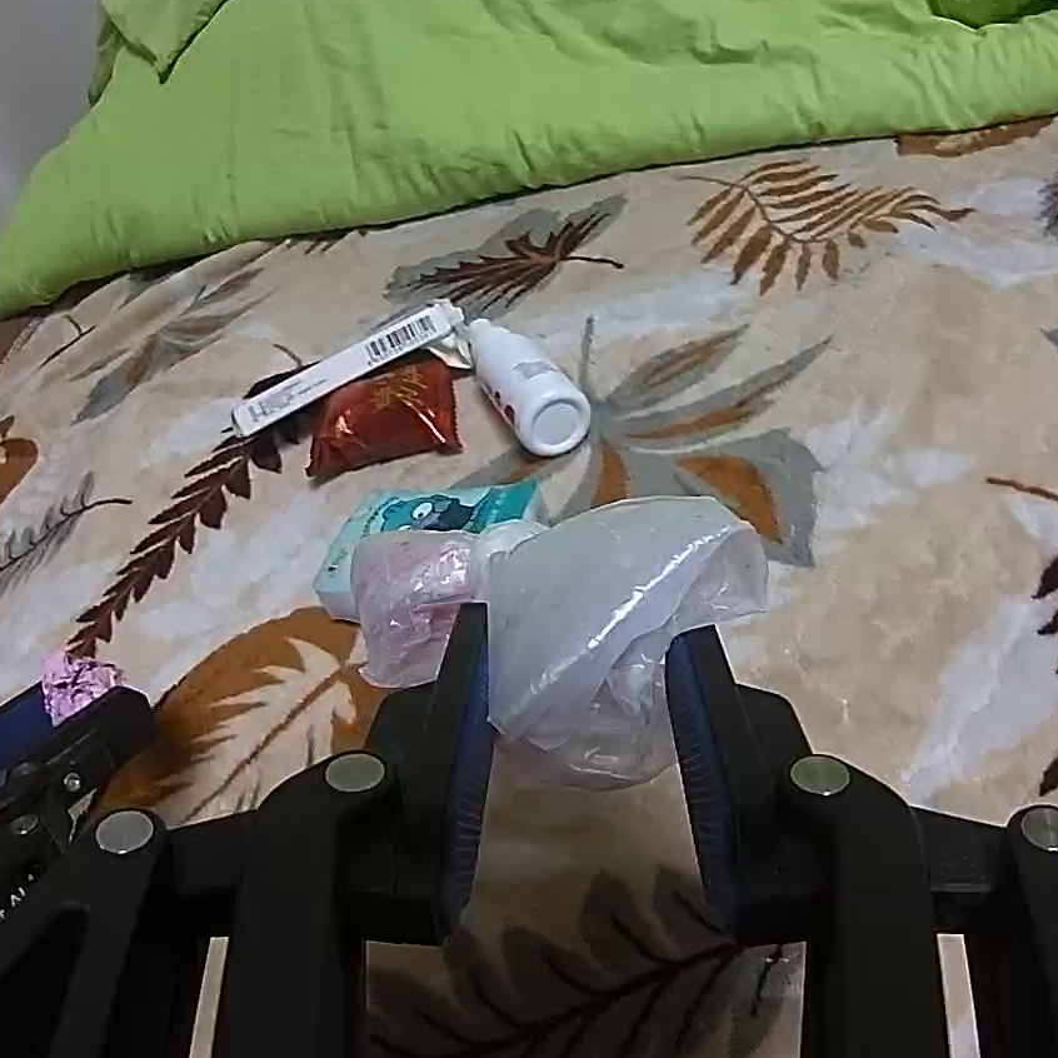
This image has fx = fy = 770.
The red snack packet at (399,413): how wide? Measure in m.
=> The red snack packet at (399,413): about 0.038 m.
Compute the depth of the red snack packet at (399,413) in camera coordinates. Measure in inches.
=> I'd estimate 12.5 in.
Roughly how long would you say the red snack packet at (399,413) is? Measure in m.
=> Somewhere around 0.064 m.
